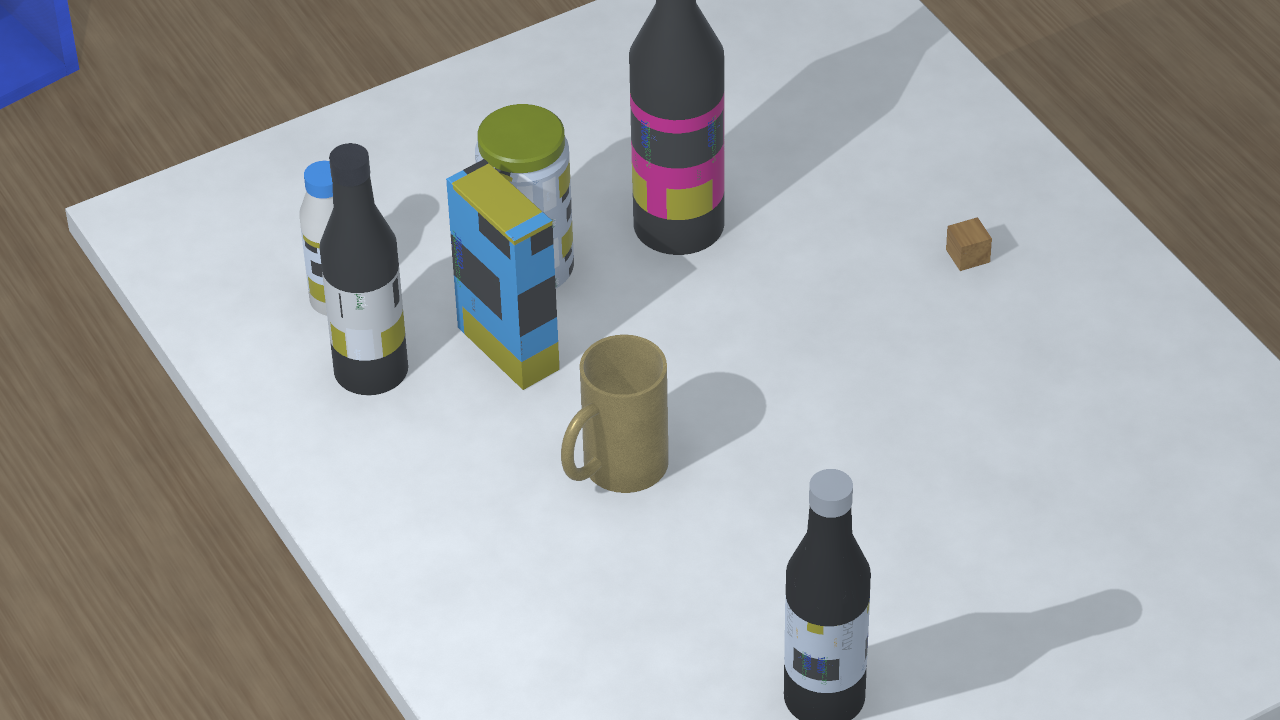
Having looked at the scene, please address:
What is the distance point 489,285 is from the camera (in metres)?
2.78

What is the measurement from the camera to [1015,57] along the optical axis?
4.17 metres

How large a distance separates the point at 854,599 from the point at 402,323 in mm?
499

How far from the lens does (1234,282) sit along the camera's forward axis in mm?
3906

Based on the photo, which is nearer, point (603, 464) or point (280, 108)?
point (603, 464)

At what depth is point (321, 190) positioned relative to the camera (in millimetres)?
2790

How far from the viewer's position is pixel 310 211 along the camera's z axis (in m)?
2.81

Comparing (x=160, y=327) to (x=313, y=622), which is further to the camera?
(x=313, y=622)

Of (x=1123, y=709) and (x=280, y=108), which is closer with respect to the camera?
(x=1123, y=709)

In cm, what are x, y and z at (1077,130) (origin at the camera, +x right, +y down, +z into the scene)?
(50.5, -26.5, 408.2)

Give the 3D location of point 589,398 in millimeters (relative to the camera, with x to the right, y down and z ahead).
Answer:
(-38, 29, 2684)

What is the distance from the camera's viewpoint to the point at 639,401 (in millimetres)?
2671

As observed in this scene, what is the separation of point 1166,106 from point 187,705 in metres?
1.37

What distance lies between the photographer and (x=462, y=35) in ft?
13.84

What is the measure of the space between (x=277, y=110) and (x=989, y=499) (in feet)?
5.29

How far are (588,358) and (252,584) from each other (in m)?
1.02

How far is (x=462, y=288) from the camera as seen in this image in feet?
9.27
